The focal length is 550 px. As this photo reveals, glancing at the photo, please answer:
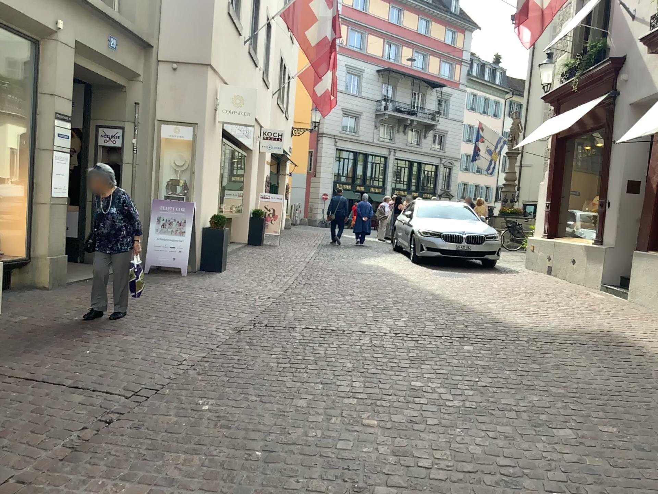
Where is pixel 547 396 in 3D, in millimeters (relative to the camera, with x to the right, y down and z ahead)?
(1506, 1002, 3680)

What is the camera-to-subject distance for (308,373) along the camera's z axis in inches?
161

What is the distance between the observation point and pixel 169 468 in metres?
2.62

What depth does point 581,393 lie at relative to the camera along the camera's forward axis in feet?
12.3

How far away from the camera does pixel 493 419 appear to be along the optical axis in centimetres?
328

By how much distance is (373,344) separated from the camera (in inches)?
193

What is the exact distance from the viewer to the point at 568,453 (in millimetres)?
2869

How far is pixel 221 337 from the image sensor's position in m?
5.00

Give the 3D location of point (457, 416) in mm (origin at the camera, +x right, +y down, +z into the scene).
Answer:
(811, 1026, 3312)

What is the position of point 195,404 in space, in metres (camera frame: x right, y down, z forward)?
(-0.80, 0.98, 3.41)

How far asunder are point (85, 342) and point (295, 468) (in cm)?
263

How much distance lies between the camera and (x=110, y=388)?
3.61 meters

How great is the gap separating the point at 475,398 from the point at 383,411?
683mm

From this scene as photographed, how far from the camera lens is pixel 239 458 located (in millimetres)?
2729
